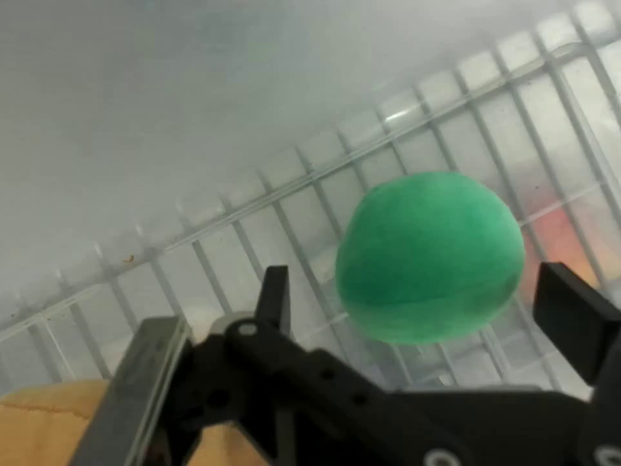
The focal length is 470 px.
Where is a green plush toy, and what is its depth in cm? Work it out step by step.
Position in the image: (431, 259)
Endpoints: (335, 263), (525, 251)
Apparent size = sqrt((525 - 335)^2 + (263 - 251)^2) = 190 px
Physical size ≈ 6.4 cm
Depth = focal length * physical size / apparent size = 470 * 6.4 / 190 = 15.8 cm
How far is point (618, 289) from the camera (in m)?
0.213
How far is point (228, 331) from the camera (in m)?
0.113
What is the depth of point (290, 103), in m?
0.205
